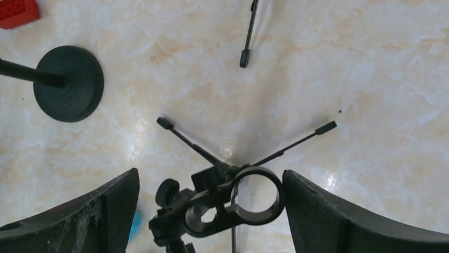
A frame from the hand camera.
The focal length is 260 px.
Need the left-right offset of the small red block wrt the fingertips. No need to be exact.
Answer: Left by 29 centimeters.
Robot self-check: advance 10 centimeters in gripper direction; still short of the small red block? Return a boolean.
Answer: True
